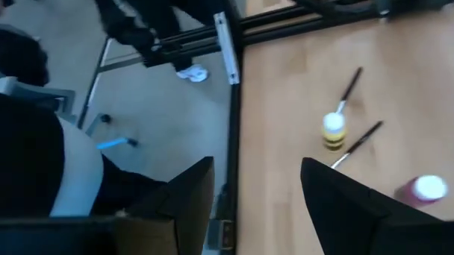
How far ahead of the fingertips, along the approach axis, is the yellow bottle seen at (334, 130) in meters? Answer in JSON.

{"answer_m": 0.223}

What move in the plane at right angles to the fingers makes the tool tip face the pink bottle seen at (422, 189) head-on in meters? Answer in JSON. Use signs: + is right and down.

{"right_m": 0.201, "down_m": 0.110}

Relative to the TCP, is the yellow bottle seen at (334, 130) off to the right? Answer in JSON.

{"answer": true}

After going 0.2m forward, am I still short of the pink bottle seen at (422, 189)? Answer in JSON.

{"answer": false}

